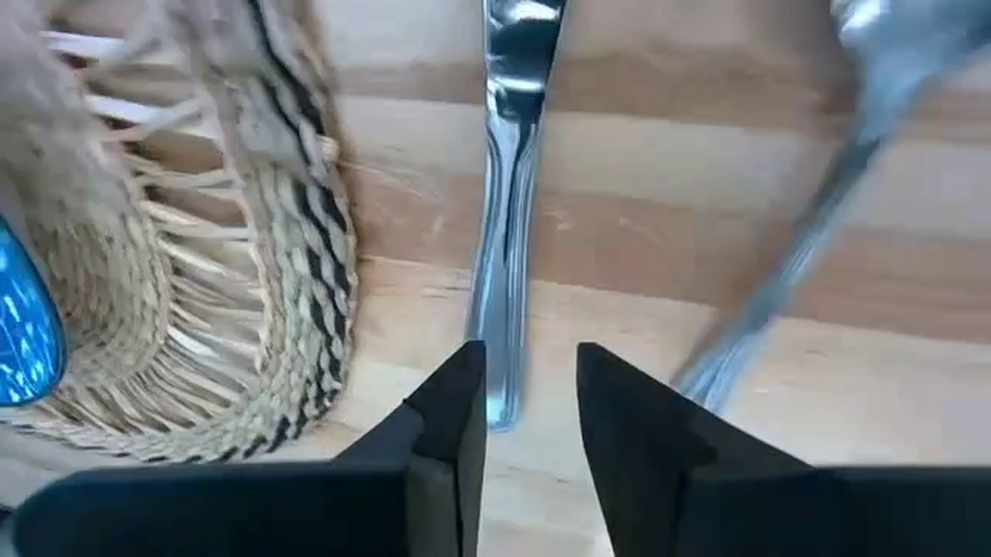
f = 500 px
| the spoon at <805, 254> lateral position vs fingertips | right by 0.054 meters |
